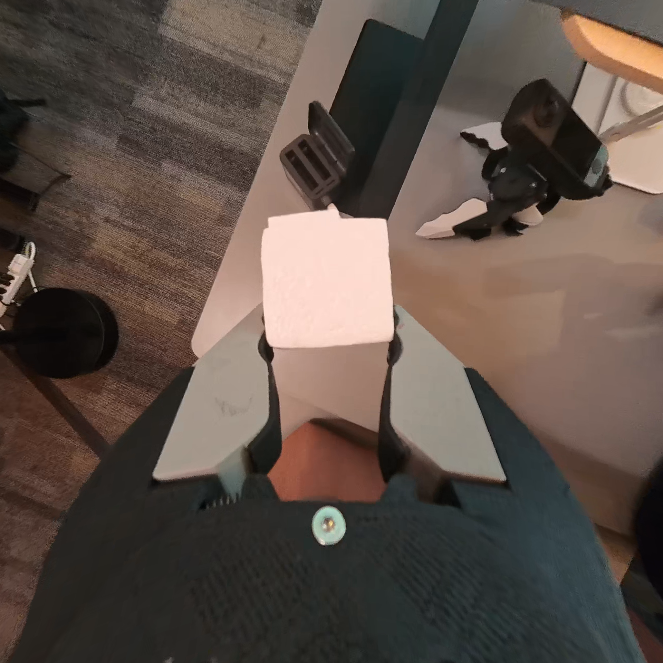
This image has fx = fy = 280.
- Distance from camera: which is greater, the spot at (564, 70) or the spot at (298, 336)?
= spot at (564, 70)
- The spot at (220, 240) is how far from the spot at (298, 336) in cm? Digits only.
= 122.2
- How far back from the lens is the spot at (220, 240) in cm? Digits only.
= 117.0
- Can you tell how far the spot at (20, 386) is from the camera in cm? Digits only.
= 120.9
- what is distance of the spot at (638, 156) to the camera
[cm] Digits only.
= 37.7
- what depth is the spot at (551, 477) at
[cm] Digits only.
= 6.1
